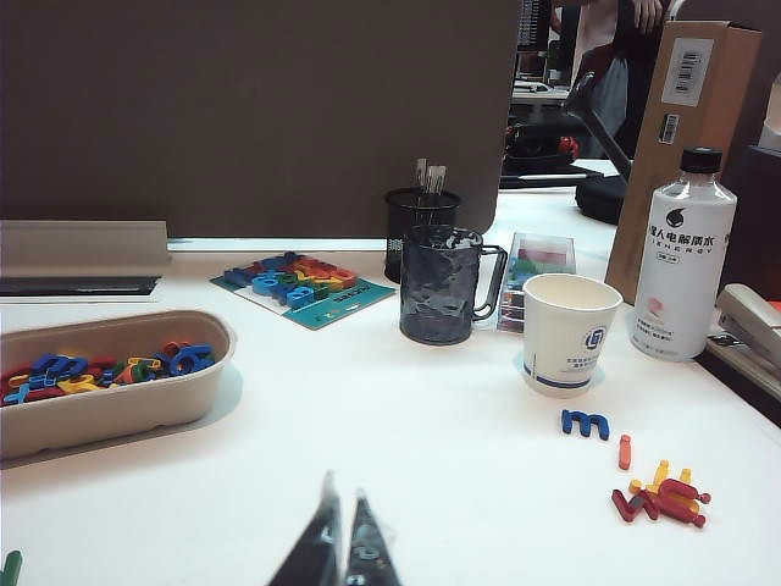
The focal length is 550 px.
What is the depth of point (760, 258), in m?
0.57
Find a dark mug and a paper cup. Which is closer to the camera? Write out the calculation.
Dark mug: at (441, 256), depth ≈ 49.1 cm
Paper cup: at (563, 332), depth ≈ 42.7 cm
Depths: 42.7 < 49.1
Answer: paper cup
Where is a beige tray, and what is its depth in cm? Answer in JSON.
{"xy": [71, 420], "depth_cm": 35.6}
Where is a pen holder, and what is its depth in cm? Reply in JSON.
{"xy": [410, 206], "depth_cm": 62.4}
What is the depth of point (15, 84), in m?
0.61
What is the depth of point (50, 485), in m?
0.34
